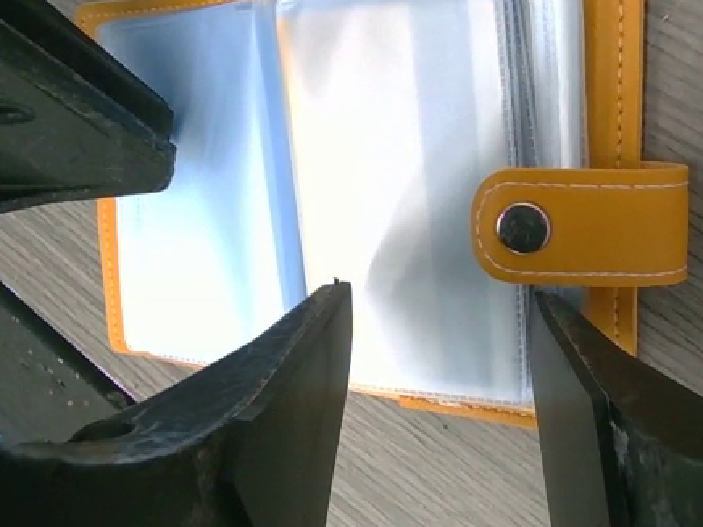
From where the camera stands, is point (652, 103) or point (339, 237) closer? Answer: point (652, 103)
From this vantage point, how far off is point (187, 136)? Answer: 18.9 cm
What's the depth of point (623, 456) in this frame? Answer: 7.0 cm
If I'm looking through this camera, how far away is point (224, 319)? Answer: 19.8 cm
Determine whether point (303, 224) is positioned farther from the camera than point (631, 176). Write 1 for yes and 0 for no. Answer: 1
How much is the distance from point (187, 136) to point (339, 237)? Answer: 5.3 cm
